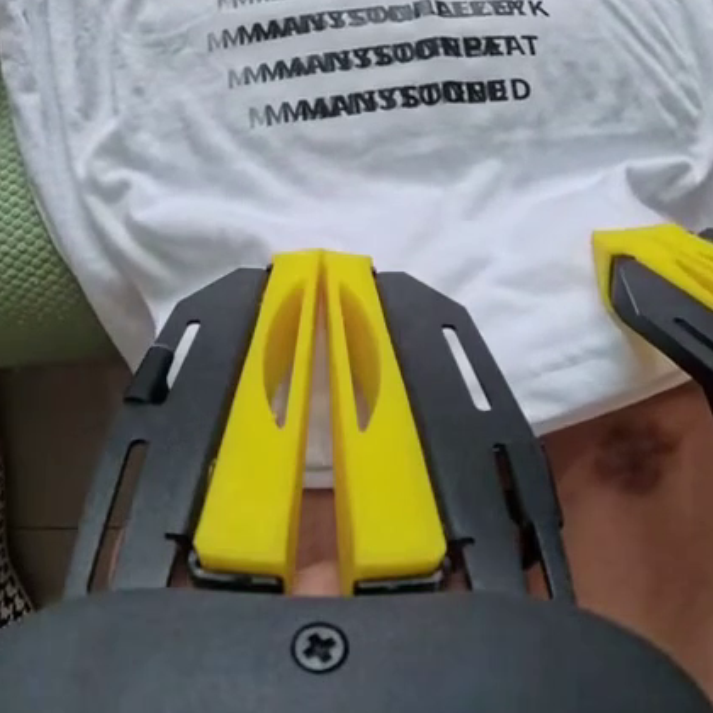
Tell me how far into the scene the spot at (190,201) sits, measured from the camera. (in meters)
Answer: 0.259 m
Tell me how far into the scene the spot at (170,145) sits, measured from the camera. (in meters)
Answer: 0.255 m
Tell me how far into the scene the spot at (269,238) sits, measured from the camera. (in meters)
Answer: 0.255 m
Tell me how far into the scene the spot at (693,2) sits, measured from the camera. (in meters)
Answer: 0.247 m
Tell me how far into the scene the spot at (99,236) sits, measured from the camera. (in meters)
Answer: 0.258 m
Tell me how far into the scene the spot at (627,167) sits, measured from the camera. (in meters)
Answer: 0.268 m
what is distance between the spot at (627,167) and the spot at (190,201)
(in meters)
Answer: 0.278 m
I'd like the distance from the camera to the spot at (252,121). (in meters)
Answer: 0.255 m
